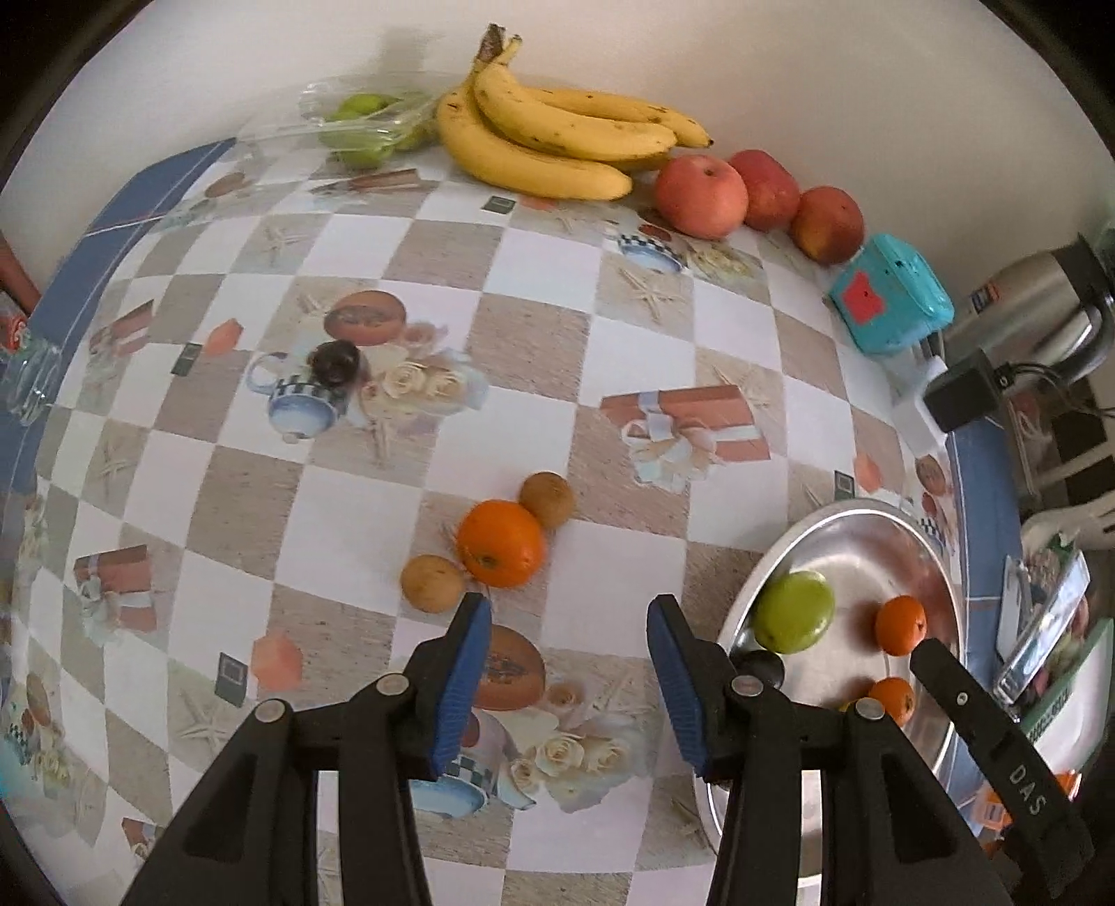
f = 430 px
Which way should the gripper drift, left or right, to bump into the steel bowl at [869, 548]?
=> right
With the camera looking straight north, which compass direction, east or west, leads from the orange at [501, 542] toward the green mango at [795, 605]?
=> east
